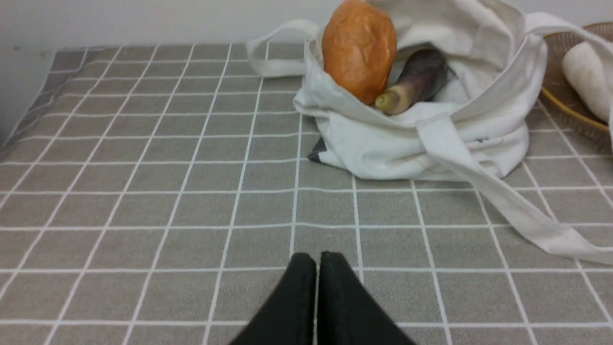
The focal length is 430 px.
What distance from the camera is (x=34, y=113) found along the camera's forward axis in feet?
1.464

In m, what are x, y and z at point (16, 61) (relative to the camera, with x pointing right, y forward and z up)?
(-0.392, 0.581, 0.157)

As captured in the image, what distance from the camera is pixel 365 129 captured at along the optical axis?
13.47 inches

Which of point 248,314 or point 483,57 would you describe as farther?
point 483,57

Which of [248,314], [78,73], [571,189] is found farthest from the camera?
[78,73]

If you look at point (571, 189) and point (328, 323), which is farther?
point (571, 189)

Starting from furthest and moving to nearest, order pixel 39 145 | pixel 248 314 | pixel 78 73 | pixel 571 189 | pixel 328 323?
pixel 78 73
pixel 39 145
pixel 571 189
pixel 248 314
pixel 328 323

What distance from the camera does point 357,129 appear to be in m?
0.344

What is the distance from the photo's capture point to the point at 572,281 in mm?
277

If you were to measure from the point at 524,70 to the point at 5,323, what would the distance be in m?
0.403

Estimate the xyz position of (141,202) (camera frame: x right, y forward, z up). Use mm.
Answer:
(-130, 338, -19)

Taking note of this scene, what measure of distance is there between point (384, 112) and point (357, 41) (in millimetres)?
62

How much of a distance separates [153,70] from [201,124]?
0.132 m

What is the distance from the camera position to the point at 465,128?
1.112ft

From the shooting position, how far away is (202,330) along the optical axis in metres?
0.258

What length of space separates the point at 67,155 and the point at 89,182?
5.0 centimetres

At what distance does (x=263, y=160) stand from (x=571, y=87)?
311 mm

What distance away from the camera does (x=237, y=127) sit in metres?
0.409

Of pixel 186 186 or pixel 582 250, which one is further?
pixel 186 186

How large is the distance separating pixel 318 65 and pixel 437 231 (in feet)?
0.539

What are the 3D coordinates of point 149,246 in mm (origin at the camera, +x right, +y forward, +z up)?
(-112, 306, -48)

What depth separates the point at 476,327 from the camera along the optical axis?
0.255m

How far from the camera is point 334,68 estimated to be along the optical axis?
0.356m
